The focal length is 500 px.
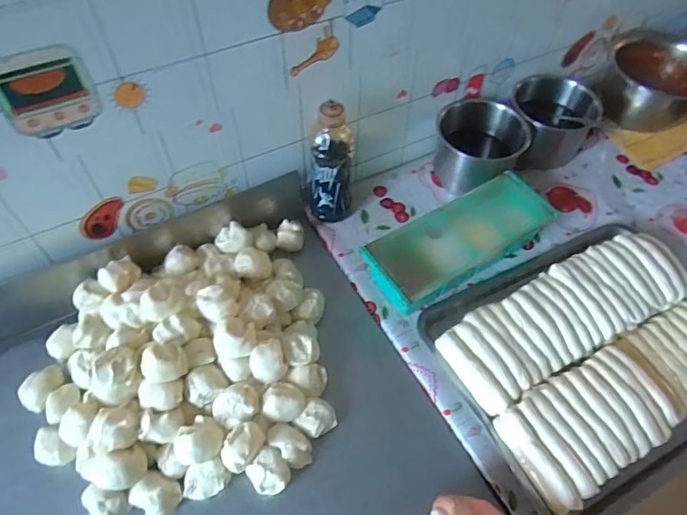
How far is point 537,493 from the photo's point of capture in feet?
1.94

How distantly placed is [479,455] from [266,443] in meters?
0.27

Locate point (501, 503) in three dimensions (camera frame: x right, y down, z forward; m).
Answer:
(0.193, 0.300, 0.606)

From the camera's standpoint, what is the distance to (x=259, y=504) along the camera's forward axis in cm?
60.0

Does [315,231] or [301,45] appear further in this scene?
[315,231]

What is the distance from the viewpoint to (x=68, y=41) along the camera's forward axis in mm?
502

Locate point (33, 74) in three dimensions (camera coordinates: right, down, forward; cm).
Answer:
(-31.8, -18.8, 50.9)

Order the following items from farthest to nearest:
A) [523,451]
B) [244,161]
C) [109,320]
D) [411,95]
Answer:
1. [411,95]
2. [244,161]
3. [109,320]
4. [523,451]

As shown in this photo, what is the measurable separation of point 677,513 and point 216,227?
5.134ft

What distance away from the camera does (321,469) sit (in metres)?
0.62

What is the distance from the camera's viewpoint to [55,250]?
68.1 cm

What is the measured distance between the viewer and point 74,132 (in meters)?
0.58

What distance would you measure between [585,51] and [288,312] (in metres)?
0.78

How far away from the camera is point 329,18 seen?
63.3 centimetres

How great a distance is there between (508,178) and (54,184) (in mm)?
668

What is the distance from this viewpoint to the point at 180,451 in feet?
1.97

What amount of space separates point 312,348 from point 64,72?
43.3cm

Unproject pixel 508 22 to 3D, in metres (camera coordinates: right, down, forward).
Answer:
(0.266, -0.380, 0.803)

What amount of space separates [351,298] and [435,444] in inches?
9.65

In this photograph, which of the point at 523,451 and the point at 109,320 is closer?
the point at 523,451

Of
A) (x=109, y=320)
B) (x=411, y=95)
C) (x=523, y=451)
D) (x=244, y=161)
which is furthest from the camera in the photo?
(x=411, y=95)

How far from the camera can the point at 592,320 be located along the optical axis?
0.70m

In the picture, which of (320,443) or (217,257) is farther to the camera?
(217,257)
